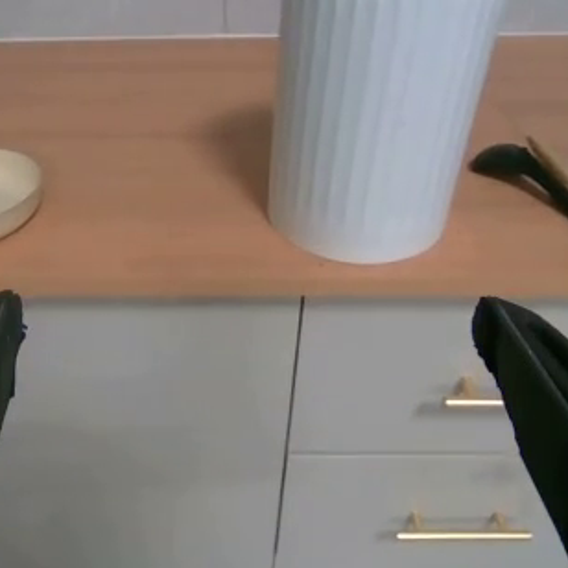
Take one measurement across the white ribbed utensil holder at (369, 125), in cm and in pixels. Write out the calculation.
True size ≈ 13.3 cm
Opposite edges: (273, 118), (470, 133)
Apparent size = sqrt((470 - 273)^2 + (133 - 118)^2) = 198 px
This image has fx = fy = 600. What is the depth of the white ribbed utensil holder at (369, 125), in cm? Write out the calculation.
Depth = focal length * true size / apparent size = 600 * 13.3 / 198 = 40.3 cm
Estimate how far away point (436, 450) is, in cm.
59.7
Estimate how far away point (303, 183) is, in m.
0.43
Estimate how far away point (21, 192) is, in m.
0.52
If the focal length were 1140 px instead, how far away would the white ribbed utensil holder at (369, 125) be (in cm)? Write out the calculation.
Depth = focal length * true size / apparent size = 1140 * 13.3 / 198 = 76.6 cm
